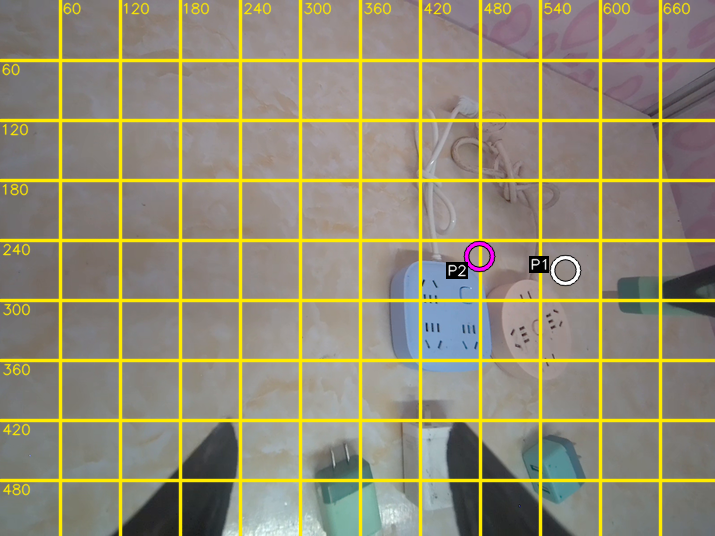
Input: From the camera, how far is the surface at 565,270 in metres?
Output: 0.428m
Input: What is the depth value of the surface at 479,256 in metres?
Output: 0.372m
